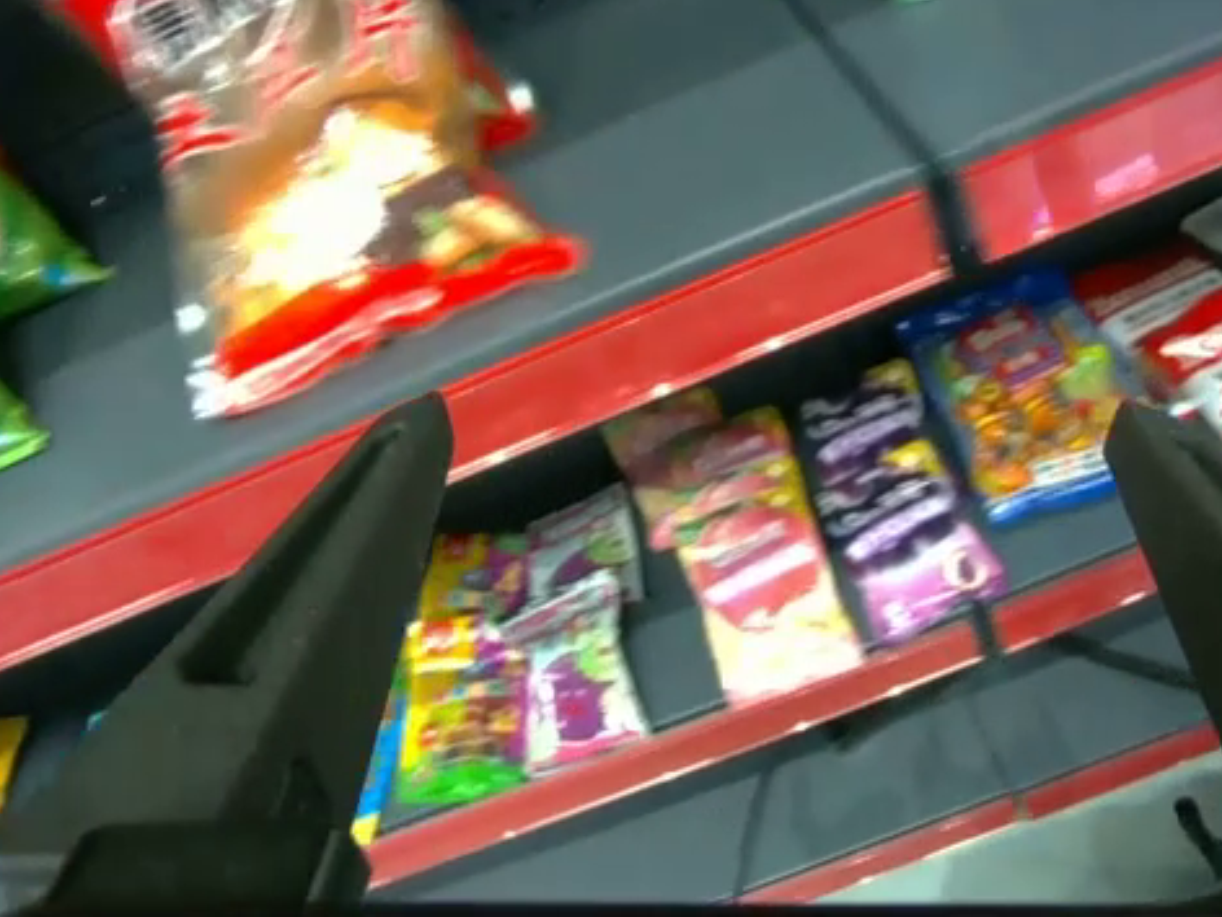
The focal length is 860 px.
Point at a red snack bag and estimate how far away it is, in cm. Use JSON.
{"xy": [335, 167], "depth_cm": 36.5}
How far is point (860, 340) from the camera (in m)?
0.81
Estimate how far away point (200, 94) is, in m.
0.40
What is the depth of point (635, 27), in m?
0.51
